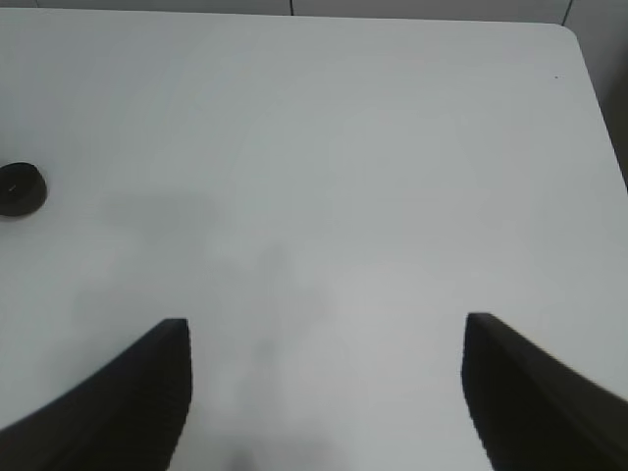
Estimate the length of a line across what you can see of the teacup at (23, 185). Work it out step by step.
Actual size ≈ 4.8 cm
Opposite edges: (23, 162), (23, 216)
Size in the image = 216 − 162 = 54 px
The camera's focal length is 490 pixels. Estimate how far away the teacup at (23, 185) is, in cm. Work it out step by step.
Depth = focal length × actual size ÷ size in the image = 490 × 4.8 ÷ 54 = 43.6 cm
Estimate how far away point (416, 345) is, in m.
0.36
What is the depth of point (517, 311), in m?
0.38
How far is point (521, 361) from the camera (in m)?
0.09
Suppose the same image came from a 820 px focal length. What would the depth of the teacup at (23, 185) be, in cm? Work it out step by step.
Depth = focal length × actual size ÷ size in the image = 820 × 4.8 ÷ 54 = 72.9 cm
